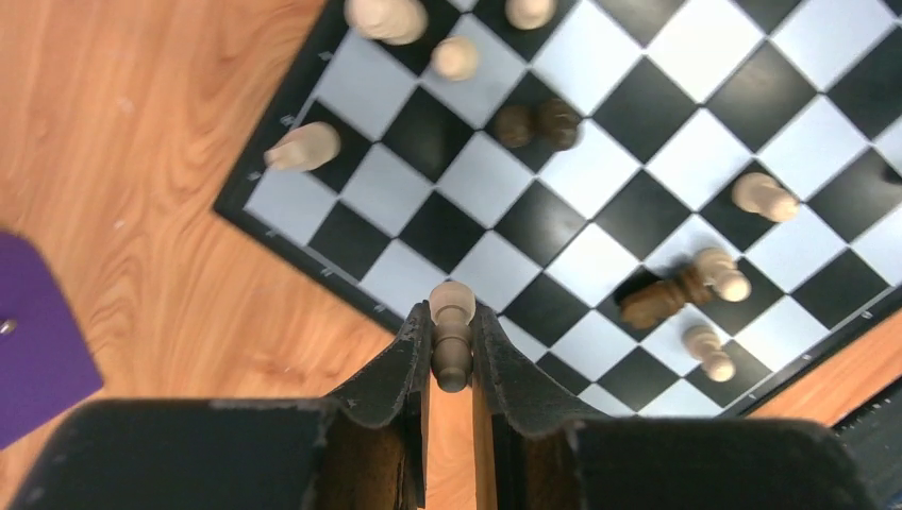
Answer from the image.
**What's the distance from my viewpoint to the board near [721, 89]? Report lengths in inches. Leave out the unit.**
7.1

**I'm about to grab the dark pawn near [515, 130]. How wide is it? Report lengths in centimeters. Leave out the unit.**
1.4

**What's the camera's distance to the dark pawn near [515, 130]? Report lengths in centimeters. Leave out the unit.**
16.9

